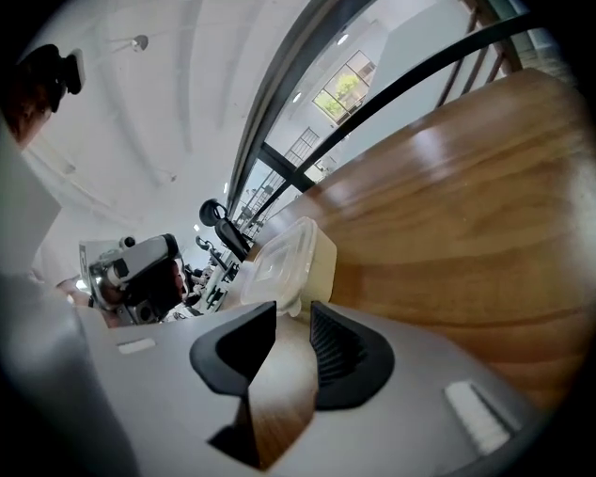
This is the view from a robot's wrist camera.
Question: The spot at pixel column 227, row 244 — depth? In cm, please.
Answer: 85.2

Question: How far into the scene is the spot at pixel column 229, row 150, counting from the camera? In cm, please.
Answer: 458.3

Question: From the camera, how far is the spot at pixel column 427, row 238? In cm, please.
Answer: 8.9

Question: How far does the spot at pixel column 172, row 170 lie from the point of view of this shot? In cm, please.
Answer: 342.0

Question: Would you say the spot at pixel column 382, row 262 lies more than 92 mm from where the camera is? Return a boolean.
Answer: true

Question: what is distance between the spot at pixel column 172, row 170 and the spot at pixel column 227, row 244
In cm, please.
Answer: 497.8

